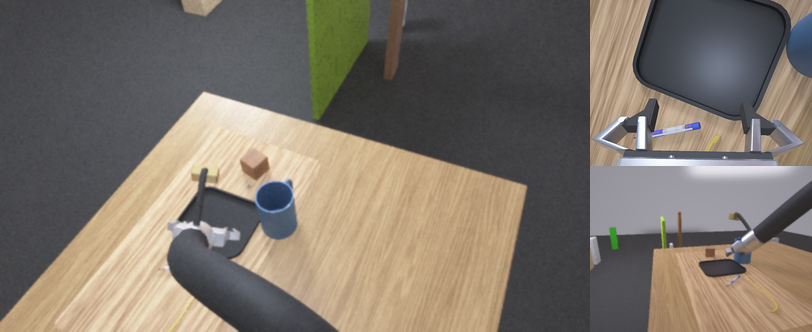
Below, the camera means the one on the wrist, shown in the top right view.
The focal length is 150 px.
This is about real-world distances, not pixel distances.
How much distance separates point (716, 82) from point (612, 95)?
0.536 ft

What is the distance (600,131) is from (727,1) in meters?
0.273

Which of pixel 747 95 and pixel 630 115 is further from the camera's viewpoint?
pixel 630 115

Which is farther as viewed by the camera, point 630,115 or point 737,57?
point 630,115

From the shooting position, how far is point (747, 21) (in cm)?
19.6

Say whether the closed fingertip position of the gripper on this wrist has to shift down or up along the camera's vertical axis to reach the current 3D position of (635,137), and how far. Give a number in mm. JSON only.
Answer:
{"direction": "down", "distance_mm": 64}

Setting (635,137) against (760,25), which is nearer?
(760,25)

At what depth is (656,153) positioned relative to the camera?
0.102m

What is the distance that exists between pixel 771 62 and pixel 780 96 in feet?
0.151

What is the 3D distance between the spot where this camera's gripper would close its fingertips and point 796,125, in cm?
14.5

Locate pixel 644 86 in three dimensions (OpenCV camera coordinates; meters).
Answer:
(-0.085, 0.005, 0.227)

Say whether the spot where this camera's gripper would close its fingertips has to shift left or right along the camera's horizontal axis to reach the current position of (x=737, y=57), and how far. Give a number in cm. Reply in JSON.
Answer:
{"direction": "right", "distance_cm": 5.0}

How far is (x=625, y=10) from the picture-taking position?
22.4 cm

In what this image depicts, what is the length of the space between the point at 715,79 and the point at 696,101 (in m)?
0.040

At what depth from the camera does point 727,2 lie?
198mm

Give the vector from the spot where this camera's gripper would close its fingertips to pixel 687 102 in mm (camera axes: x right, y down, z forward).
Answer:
(-17, 8, 71)

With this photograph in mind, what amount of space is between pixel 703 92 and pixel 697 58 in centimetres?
4.8

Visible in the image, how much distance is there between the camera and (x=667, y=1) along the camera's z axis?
0.690 ft

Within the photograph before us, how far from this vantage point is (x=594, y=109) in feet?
0.794

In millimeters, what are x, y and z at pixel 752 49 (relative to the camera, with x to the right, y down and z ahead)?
(67, -44, 197)

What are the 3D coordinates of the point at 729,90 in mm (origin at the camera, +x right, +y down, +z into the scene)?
(38, 10, 205)

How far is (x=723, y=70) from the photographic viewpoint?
0.671 ft

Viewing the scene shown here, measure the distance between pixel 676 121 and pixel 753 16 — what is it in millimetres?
178

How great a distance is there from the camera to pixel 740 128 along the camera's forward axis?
0.209 metres

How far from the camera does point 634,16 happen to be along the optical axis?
22.2 centimetres
